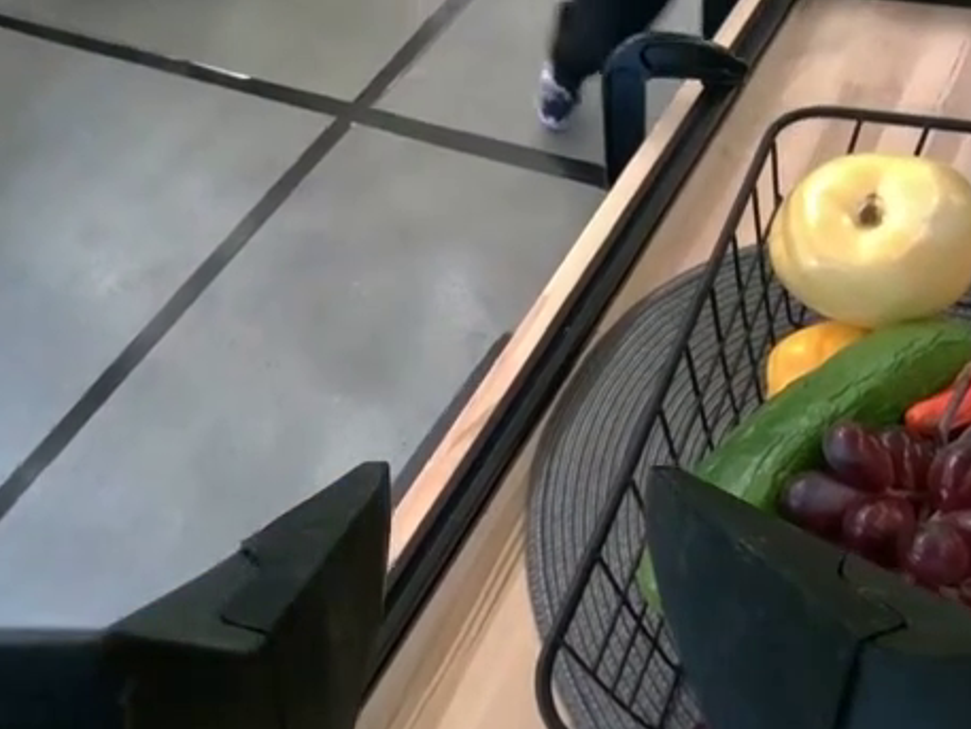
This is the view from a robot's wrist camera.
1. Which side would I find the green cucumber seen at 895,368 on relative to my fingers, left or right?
Right.
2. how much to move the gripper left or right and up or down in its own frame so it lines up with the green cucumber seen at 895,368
Right 5.7 inches and down 1.0 inches.
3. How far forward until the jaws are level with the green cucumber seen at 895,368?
5.4 inches.
